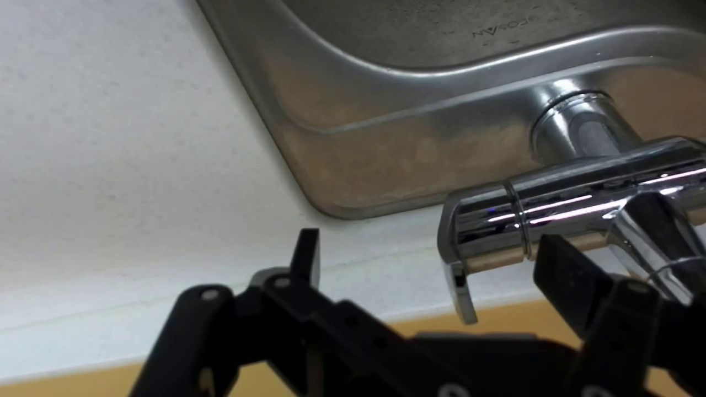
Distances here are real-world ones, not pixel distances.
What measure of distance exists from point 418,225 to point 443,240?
10.7 centimetres

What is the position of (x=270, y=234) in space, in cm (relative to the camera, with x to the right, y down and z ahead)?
(-6.6, 2.6, 31.5)

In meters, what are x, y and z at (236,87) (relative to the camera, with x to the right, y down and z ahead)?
(-0.064, -0.061, 0.219)

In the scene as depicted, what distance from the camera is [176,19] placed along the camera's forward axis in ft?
0.61

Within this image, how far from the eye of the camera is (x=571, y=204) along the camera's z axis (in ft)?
0.70

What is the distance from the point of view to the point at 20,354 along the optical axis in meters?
0.40

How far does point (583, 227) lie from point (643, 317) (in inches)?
5.04

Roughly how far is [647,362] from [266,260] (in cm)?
29.5

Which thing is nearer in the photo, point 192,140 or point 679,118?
point 192,140

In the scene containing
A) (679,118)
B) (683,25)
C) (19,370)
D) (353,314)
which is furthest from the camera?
(19,370)

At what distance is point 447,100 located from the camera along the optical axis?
0.832 ft

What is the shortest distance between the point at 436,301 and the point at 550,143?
5.64 inches

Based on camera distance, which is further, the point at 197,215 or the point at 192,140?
the point at 197,215

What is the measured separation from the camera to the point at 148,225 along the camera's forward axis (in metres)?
0.30

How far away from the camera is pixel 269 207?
291mm

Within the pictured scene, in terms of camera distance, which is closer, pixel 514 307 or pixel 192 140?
pixel 192 140

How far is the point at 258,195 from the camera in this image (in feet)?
0.92

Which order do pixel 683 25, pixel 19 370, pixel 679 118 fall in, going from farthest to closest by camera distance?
pixel 19 370 > pixel 679 118 > pixel 683 25

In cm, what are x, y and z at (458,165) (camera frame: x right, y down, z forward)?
(7.4, -2.5, 28.8)

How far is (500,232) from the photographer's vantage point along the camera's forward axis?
0.22m

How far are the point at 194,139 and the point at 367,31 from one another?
121mm

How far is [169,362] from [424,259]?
272mm

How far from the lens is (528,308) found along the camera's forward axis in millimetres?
305
